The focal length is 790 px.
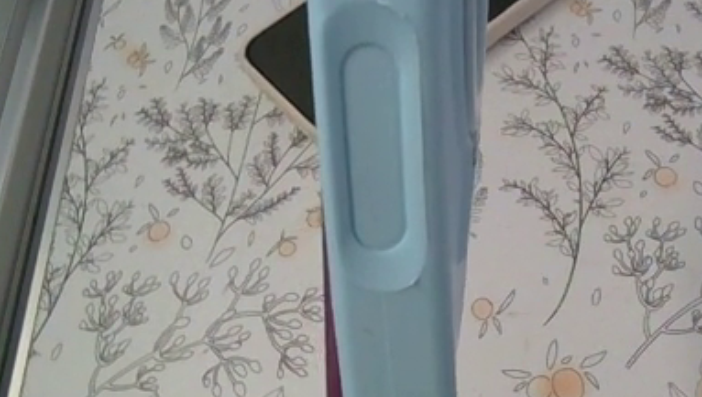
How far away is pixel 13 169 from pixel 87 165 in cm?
3.1

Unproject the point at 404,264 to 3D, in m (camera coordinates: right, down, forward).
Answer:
(0.005, 0.007, 0.078)

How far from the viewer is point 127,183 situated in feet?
1.157

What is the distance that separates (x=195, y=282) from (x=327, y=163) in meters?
0.253

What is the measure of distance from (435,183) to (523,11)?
289 mm

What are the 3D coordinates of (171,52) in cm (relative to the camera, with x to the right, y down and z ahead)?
(-7.9, -6.6, 38.7)

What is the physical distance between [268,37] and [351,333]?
0.966 ft

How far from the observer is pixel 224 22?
1.277 ft

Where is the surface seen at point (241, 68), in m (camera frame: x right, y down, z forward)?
(-0.047, -0.058, 0.372)

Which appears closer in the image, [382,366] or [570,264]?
[382,366]

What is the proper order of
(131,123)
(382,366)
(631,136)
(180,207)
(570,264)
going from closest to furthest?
(382,366), (570,264), (631,136), (180,207), (131,123)

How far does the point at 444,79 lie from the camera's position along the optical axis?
73 millimetres

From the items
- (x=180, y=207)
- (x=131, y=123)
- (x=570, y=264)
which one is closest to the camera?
(x=570, y=264)

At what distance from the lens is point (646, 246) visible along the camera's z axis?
0.281 meters

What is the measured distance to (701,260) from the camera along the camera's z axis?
0.895 feet

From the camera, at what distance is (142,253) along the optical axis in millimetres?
332

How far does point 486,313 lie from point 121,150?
0.177 metres

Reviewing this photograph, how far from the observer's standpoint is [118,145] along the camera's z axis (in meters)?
0.365

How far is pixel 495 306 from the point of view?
28.4 cm

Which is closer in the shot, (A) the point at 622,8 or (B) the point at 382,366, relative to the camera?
(B) the point at 382,366

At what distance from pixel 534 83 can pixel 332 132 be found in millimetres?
272

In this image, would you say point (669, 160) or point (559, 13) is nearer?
point (669, 160)

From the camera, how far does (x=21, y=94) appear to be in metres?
0.388
